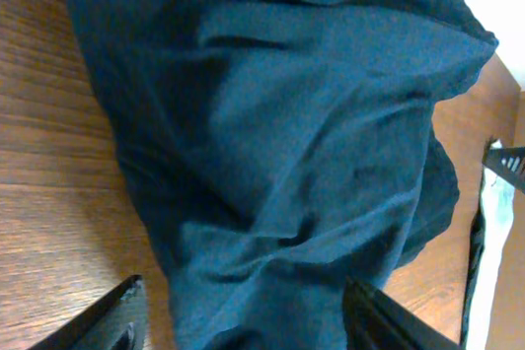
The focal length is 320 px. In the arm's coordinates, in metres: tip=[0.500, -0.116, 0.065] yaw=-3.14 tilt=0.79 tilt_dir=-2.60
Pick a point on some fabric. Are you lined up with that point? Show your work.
Fabric: pixel (268, 97)
Spot straight below the gripper: (162, 249)
Offset right in the image ≈ 0.034 m
Offset up in the image ≈ 0.064 m
Image right, in the arm's axes = (cos(yaw), sin(yaw)) = (cos(-3.14), sin(-3.14)) = (-1.000, -0.002)
Image up, in the arm's axes = (-sin(yaw), cos(yaw)) = (0.002, -1.000)
Move = offset right × image right + offset up × image up = 0.034 × (-1.000, -0.002) + 0.064 × (0.002, -1.000) = (-0.034, -0.064) m
Target = tip + move = (0.500, -0.116) + (-0.034, -0.064) = (0.466, -0.180) m
Distance to move = √((-0.034)² + (-0.064)²) = 0.072 m
Lined up (within 0.02 m)? 0.072 ≥ 0.02, so no
